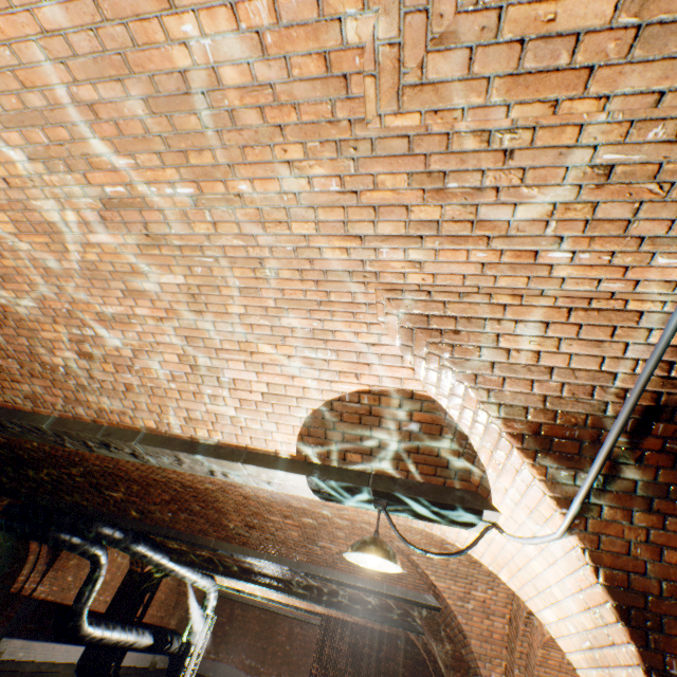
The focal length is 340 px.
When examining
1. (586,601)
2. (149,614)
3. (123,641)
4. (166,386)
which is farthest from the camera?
(149,614)

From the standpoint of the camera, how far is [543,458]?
2.09 meters

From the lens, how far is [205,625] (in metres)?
14.2

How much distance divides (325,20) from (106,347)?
300cm

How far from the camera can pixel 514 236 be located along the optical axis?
160cm

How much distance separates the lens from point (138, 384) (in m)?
3.23

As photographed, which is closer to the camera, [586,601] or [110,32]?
[110,32]

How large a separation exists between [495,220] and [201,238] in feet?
5.32

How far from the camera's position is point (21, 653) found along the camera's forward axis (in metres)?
11.6

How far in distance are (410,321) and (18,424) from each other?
4.87 m

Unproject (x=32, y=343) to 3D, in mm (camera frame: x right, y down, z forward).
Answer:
(-2979, 46, 3293)

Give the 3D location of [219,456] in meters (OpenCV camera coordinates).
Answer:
(-1.17, 1.16, 3.34)

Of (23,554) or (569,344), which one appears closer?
(569,344)

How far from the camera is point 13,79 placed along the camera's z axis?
1586 millimetres

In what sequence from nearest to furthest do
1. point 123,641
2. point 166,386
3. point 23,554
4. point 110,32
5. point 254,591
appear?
point 110,32
point 166,386
point 23,554
point 123,641
point 254,591

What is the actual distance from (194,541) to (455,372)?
7914 millimetres

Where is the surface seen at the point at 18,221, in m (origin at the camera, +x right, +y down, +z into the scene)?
(-2.17, -0.79, 2.29)

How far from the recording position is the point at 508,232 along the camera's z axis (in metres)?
1.59

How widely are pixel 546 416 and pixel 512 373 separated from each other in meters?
0.34

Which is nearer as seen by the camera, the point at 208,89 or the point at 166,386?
the point at 208,89

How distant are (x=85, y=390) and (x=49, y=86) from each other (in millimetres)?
2902

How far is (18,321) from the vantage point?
3.14m

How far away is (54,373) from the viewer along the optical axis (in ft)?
11.5
